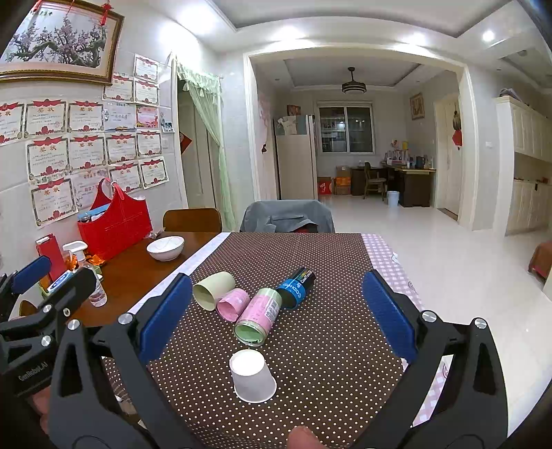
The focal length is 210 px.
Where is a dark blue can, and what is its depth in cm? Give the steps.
Location: (297, 287)
Edges: (287, 278), (305, 298)
Size in the image = √((305 − 287)² + (298 − 278)²) = 27 px
Real size ≈ 6.5 cm
Depth = focal length × real size / size in the image = 210 × 6.5 / 27 = 50.6 cm
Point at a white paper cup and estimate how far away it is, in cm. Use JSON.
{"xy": [252, 381], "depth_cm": 23.5}
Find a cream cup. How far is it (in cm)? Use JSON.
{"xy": [214, 289], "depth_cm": 48.1}
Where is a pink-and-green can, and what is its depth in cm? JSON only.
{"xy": [258, 320], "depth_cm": 37.7}
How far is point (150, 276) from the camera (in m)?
0.646
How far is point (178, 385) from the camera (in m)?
0.263
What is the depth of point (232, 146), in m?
2.524
